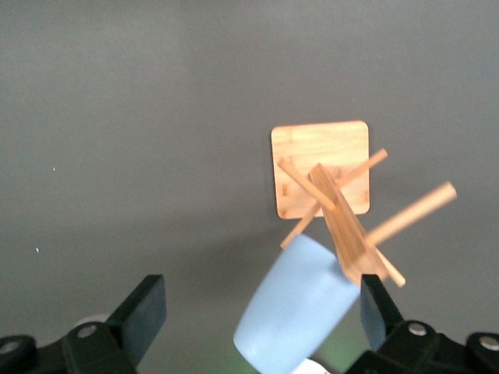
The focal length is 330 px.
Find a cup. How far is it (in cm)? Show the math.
Position in the image: (303, 296)
Edges: (260, 284), (326, 336)
Size in pixels = sqrt((326 - 260)^2 + (336 - 284)^2) = 84 px
Real size ≈ 7.0 cm
Distance = focal length * real size / size in pixels = 330 * 7.0 / 84 = 27.5 cm
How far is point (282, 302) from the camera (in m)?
0.267
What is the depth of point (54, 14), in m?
0.518
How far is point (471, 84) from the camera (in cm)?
54.1
